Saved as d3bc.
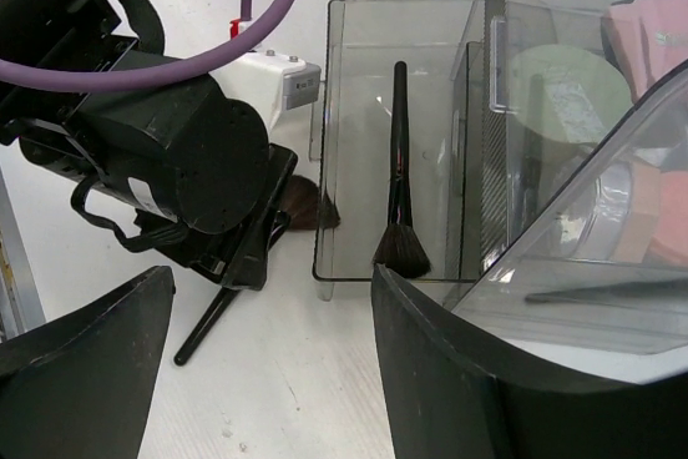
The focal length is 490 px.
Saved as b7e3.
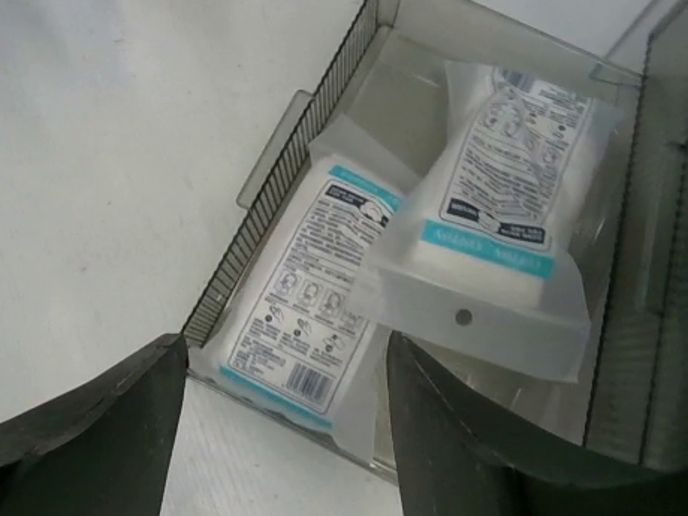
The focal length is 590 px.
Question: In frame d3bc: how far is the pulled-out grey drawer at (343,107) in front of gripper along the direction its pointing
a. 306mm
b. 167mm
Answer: a

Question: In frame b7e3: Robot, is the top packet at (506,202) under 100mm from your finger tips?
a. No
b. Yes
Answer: a

